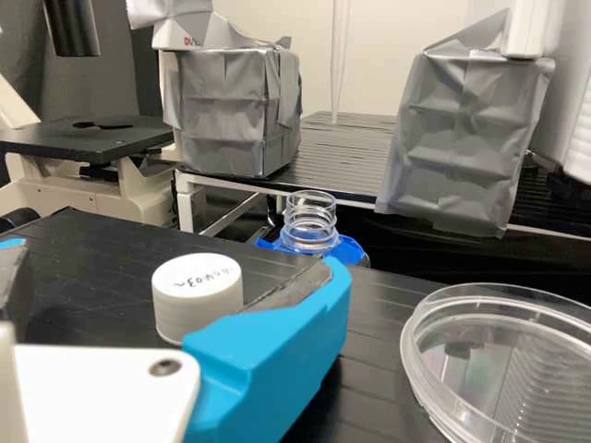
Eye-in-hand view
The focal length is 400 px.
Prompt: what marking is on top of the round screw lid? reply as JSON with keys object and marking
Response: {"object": "round lid", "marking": "dark handwriting"}

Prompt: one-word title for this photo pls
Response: Laboratory

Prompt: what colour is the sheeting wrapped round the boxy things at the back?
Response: The sheeting is silvery grey.

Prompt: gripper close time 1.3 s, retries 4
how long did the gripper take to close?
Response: The gripper took 1.3 s to close.

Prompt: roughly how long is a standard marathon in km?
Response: About 42 km

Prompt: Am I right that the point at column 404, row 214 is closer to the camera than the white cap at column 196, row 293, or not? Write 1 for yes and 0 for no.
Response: 0

